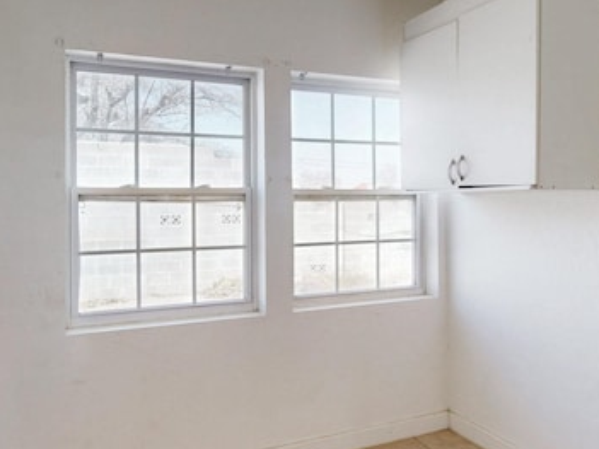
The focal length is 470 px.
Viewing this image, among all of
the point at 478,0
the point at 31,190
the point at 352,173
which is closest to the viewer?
the point at 31,190

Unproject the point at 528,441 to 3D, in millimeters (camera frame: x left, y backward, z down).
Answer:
(-1084, -2558, 1050)

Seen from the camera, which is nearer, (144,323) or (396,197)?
(144,323)

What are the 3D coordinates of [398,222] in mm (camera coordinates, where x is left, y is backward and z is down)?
(-561, -2913, -19)

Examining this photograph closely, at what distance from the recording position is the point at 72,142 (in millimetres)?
1968

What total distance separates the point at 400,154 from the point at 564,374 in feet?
4.33

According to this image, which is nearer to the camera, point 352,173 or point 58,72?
point 58,72

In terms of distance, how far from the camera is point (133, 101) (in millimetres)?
2097

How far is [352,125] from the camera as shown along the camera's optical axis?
2.72 m

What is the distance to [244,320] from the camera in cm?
231

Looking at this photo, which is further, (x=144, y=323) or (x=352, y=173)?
(x=352, y=173)

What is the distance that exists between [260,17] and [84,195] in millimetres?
1223

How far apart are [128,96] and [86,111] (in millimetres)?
211

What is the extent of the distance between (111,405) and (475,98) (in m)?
2.13

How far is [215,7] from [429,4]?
1.33m

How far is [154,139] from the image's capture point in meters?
2.15

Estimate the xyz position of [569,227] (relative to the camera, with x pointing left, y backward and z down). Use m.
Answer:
(-1.18, -2.32, 0.00)

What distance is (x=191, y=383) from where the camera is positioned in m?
2.19

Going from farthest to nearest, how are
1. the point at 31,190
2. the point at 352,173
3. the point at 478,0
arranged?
1. the point at 352,173
2. the point at 478,0
3. the point at 31,190

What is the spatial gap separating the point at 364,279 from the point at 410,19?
1.49 meters

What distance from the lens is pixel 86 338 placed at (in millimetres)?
1948

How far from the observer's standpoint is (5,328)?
1.79 meters

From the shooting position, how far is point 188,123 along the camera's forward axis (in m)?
2.23
